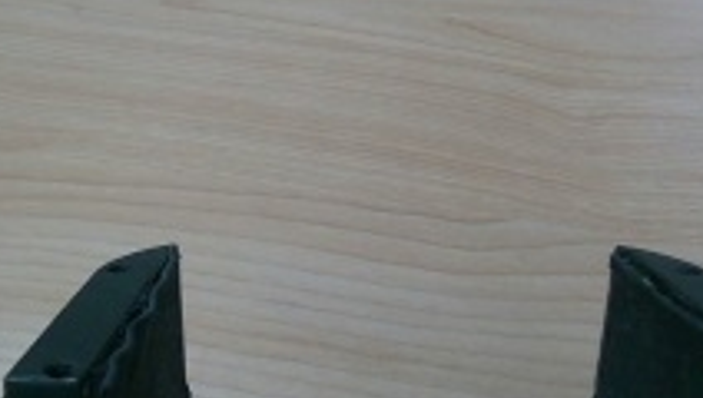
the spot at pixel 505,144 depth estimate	22.6 cm
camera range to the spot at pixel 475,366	17.3 cm
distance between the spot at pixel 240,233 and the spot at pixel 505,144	8.6 cm
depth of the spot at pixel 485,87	24.5 cm
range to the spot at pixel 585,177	21.3 cm
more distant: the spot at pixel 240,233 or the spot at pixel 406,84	the spot at pixel 406,84
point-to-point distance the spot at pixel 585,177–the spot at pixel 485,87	5.0 cm
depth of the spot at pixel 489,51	25.8 cm
